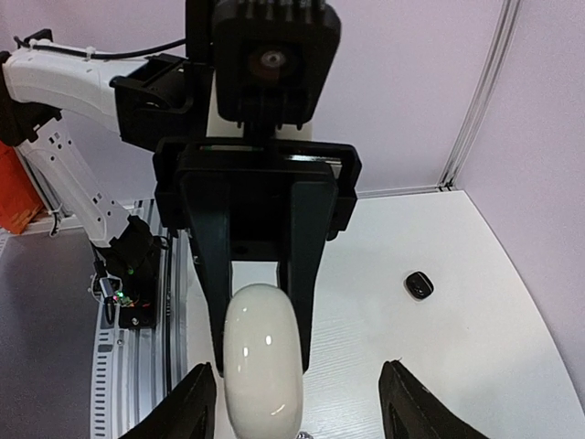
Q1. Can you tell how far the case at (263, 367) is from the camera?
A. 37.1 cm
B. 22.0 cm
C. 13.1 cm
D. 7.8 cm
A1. D.

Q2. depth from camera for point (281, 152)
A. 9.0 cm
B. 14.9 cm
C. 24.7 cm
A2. B.

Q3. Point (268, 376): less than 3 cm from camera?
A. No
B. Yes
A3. A.

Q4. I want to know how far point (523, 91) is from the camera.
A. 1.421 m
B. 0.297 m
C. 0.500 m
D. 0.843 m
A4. C.

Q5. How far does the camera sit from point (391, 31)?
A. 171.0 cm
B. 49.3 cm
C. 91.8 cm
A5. B.

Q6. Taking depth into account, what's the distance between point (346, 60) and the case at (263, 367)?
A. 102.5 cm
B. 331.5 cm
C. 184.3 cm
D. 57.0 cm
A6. D.

